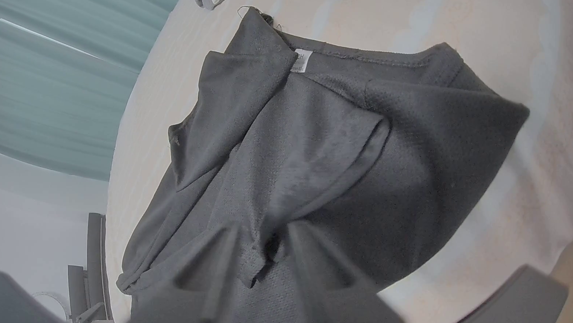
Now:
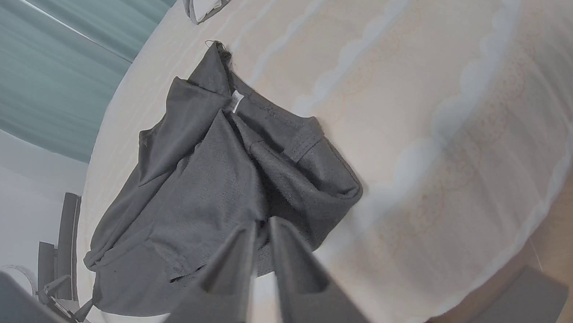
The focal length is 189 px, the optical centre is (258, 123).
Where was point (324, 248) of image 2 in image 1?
[487, 200]
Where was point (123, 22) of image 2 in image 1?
[125, 34]
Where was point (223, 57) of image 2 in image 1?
[266, 20]
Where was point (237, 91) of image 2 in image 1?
[300, 49]
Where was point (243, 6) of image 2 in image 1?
out of view
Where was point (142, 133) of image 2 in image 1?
[171, 129]
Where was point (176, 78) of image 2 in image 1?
[209, 54]
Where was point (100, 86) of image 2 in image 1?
[110, 101]
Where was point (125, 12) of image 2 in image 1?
[125, 23]
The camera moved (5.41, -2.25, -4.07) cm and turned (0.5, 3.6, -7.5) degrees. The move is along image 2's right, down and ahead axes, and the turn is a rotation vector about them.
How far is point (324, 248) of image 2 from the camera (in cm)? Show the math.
Same point in image 1: (487, 200)
Lens distortion: too large to triangulate
Estimated depth: about 8.8 cm
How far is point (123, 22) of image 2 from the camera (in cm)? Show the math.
Same point in image 1: (125, 34)
Lens distortion: too large to triangulate
Estimated depth: about 122.8 cm
